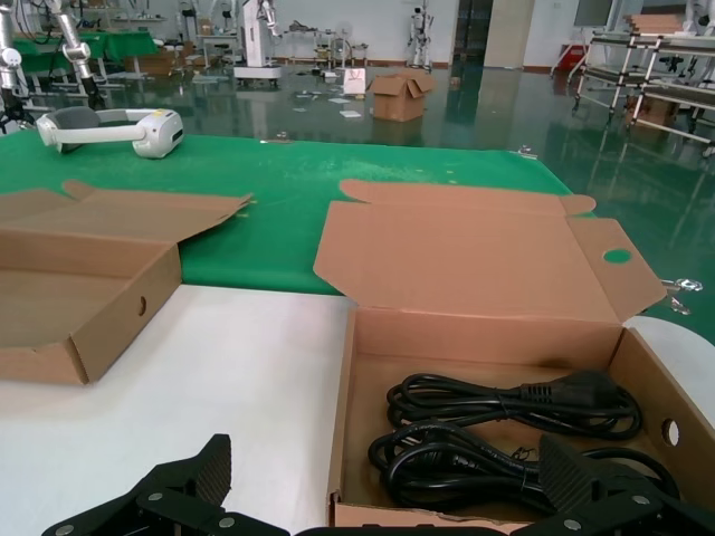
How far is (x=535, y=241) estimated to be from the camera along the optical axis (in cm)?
48.0

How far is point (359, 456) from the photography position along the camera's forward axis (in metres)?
0.322

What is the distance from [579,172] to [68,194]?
3.656 meters

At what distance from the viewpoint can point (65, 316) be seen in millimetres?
447

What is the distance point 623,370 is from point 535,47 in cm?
698.9

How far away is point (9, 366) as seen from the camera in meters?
0.347

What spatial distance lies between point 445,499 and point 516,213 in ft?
1.154

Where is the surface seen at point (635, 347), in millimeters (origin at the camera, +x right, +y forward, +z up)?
(234, 369, -66)

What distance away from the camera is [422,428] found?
0.967 feet

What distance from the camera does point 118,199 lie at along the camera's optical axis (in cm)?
68.4

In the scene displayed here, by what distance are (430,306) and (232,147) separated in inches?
28.42

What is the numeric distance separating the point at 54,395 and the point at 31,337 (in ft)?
0.304

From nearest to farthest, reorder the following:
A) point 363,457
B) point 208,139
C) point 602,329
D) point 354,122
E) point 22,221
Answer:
point 363,457
point 602,329
point 22,221
point 208,139
point 354,122

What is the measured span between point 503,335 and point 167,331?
327 mm

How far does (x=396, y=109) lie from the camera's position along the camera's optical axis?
426.5 centimetres

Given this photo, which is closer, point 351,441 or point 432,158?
point 351,441

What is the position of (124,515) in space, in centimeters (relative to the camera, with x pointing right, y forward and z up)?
(-5.3, 9.7, -5.5)

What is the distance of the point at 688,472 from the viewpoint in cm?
29.6

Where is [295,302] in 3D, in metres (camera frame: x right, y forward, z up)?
(-0.072, 0.495, -0.036)

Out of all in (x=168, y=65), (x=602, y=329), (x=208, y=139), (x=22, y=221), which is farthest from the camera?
(x=168, y=65)

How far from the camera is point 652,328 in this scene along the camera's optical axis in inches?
18.40

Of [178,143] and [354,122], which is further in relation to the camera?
[354,122]

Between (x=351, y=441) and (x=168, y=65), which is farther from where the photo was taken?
(x=168, y=65)
